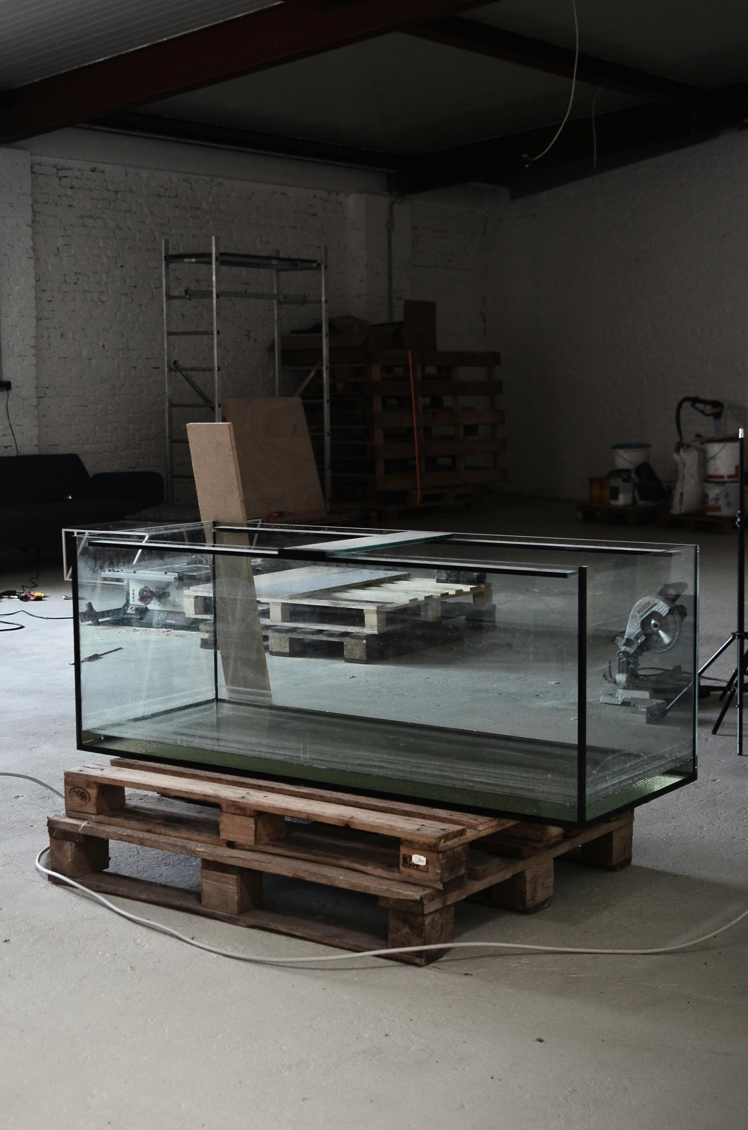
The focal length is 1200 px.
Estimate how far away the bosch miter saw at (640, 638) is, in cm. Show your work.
Edge pixels: (682, 581), (637, 713)
Real span ≈ 37.0 cm
Span in the image = √((682 − 637)² + (713 − 581)²) = 139 px
Depth = focal length × real span / span in the image = 1200 × 37.0 / 139 = 319.4 cm
